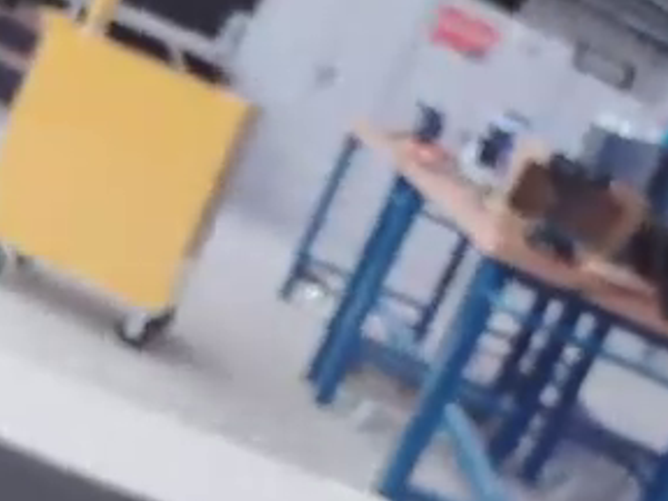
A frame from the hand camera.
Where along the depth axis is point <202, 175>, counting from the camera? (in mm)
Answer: About 4144 mm
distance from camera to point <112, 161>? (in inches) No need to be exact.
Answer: About 164 in
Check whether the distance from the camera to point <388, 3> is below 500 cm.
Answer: No
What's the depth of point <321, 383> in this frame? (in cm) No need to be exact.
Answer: About 461 cm
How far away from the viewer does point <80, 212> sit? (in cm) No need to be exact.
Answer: About 418 cm
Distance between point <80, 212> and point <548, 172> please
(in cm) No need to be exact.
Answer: About 160 cm
